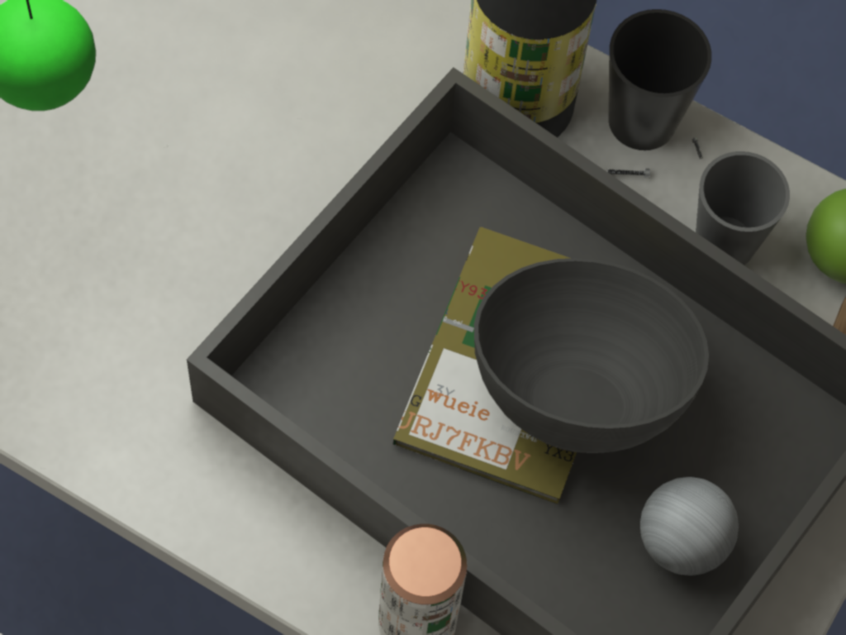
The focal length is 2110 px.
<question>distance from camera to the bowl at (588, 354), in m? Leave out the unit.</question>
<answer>1.5</answer>
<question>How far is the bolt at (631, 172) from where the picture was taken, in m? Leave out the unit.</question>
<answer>1.6</answer>
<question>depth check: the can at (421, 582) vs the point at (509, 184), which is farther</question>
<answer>point at (509, 184)</answer>
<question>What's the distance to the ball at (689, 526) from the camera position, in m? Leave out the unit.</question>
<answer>1.4</answer>
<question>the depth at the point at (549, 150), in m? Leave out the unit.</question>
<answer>1.5</answer>
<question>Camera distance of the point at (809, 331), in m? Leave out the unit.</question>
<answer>1.5</answer>
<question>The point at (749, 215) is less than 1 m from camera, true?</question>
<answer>no</answer>
